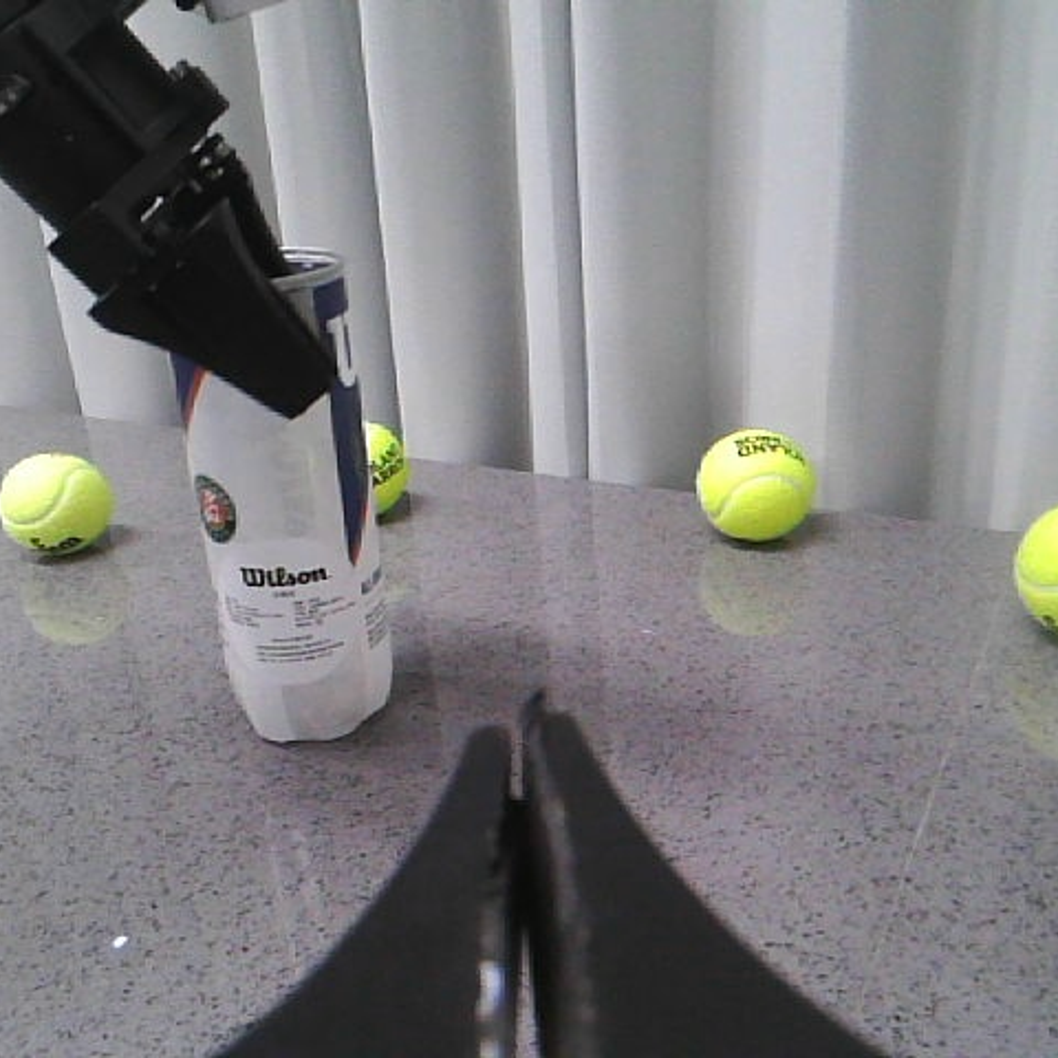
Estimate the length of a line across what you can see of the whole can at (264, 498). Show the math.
Physical span ≈ 7.0 cm
Edges: (200, 507), (370, 485)
Span in the image = sqrt((370 - 200)^2 + (507 - 485)^2) = 171 px
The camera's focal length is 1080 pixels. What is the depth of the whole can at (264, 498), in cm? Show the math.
Depth = focal length * physical span / span in the image = 1080 * 7.0 / 171 = 44.2 cm
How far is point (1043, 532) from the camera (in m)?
0.52
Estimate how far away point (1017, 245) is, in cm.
62.2
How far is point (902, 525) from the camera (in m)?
0.67
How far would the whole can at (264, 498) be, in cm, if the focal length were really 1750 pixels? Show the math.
Depth = focal length * physical span / span in the image = 1750 * 7.0 / 171 = 71.6 cm
